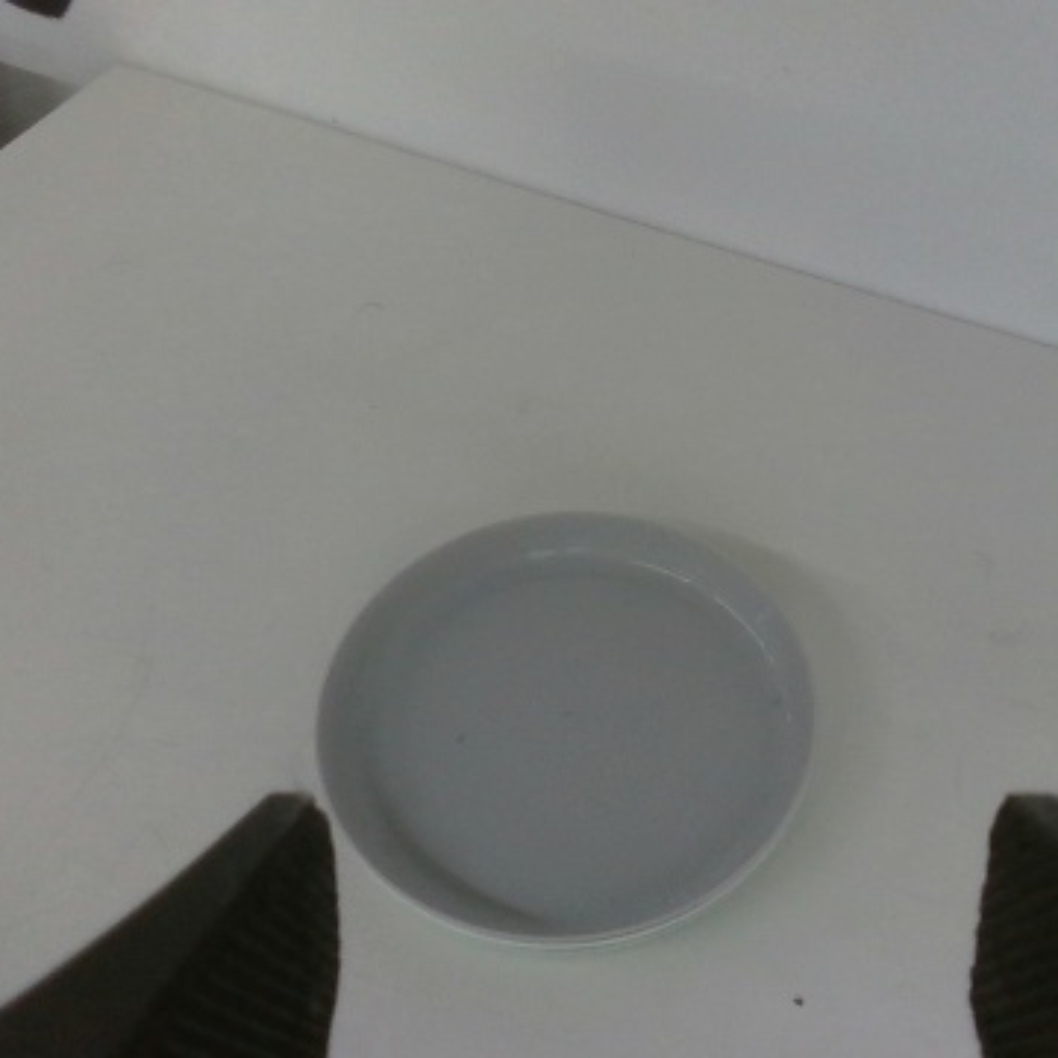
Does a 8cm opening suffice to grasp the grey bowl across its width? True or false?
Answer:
False.
